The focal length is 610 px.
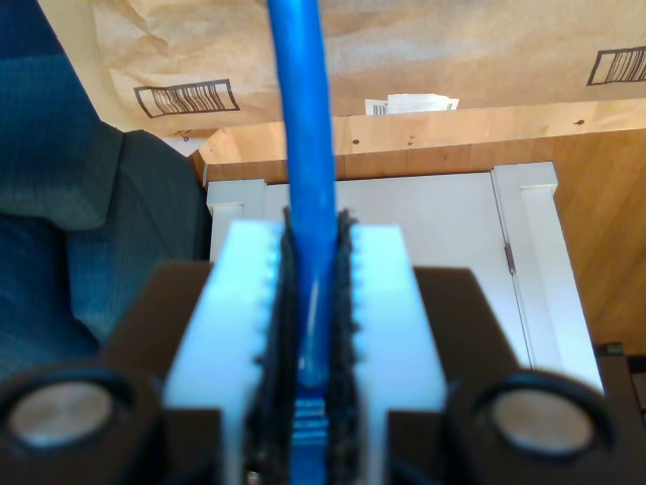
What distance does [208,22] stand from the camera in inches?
16.82

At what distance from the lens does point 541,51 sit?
1.495 ft

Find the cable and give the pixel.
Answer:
(302, 120)

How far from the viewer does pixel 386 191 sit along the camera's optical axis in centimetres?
205.8

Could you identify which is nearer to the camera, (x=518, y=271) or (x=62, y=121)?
(x=62, y=121)

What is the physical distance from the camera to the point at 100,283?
1105 mm

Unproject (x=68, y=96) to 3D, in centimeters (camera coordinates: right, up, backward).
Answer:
(-46.4, 25.4, -109.6)

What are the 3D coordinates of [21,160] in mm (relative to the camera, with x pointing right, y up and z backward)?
(-511, 133, -1025)

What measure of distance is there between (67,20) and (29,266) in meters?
0.68

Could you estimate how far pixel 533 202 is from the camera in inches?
78.57

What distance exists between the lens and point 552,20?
0.43 m

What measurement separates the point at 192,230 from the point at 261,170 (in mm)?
413

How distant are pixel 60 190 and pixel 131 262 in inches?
10.28

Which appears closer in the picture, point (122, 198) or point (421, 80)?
point (421, 80)

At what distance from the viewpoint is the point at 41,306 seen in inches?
39.84

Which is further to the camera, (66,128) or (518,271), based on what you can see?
(518,271)

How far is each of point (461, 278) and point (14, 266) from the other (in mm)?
1042

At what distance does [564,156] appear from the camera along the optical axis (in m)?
2.09
